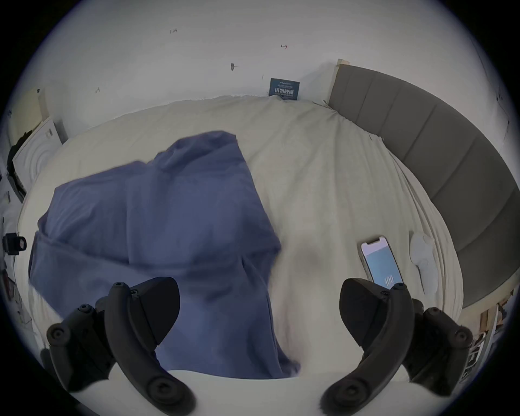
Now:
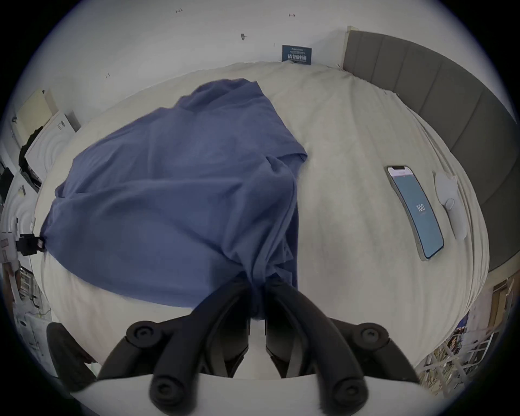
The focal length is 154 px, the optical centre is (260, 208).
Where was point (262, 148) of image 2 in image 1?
[239, 238]
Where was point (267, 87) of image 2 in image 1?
[249, 141]
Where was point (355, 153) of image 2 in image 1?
[330, 234]
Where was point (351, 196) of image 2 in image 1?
[318, 286]
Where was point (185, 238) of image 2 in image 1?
hidden
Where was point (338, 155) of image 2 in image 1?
[312, 240]
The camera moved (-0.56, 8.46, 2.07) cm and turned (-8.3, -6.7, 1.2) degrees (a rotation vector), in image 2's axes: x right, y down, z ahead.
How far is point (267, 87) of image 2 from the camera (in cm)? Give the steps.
Match in image 1: (249, 141)
Lens distortion: too large to triangulate
Depth by eye ≈ 29.8 cm
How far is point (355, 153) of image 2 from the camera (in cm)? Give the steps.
Match in image 1: (330, 234)
Lens distortion: too large to triangulate
Depth by eye ≈ 18.1 cm
